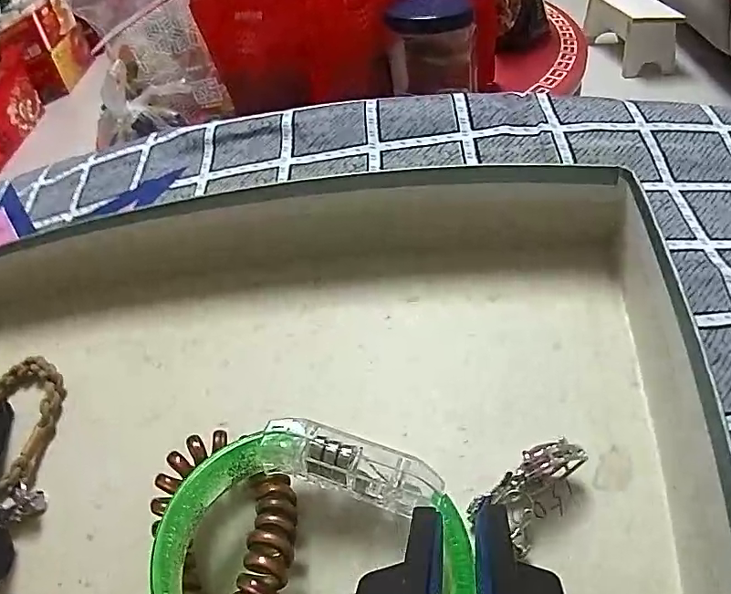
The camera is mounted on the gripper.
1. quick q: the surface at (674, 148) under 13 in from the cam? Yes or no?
yes
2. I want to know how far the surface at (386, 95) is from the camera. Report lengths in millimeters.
Around 596 mm.
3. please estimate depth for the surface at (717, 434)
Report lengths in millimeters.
That's 104 mm.
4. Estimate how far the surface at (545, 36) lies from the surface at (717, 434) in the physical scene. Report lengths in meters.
Roughly 0.791 m.
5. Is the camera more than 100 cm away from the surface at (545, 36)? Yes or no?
no
